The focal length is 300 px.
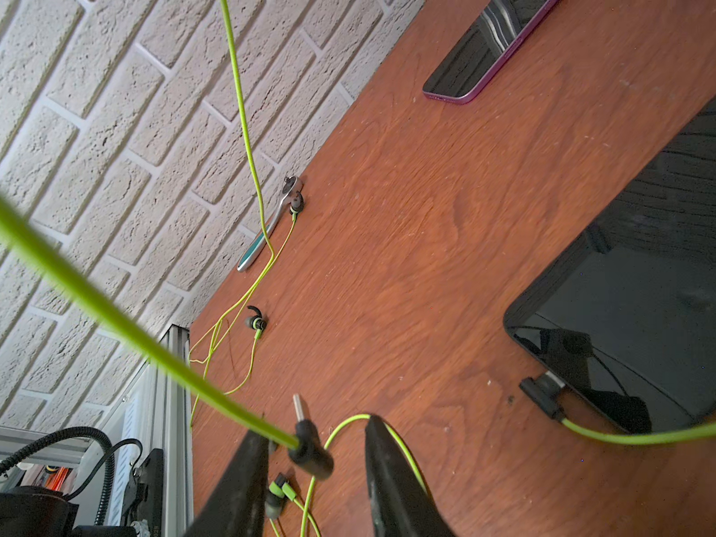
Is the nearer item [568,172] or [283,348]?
[568,172]

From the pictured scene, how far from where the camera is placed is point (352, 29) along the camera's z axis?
45.0cm

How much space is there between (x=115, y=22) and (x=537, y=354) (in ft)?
1.659

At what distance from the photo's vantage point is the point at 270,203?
0.495m

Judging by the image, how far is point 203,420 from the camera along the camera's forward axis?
1.019ft

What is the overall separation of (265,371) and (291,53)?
40.8 cm

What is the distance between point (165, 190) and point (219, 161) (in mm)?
88

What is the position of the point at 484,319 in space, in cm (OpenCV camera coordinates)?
(6.8, 2.6, 17.8)

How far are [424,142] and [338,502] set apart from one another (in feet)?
0.865

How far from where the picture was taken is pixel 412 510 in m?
0.064

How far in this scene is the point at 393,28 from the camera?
18.71 inches

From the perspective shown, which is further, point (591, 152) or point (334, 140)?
point (334, 140)

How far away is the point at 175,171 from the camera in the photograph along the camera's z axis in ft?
1.342

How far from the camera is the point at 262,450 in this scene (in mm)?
76

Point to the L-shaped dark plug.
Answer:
(313, 458)

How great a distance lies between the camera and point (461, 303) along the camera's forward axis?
191mm

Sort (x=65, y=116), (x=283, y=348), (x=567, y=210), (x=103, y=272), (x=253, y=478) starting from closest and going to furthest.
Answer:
1. (x=253, y=478)
2. (x=567, y=210)
3. (x=283, y=348)
4. (x=65, y=116)
5. (x=103, y=272)

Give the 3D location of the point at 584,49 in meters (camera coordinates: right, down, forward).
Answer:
(0.145, -0.133, 0.216)
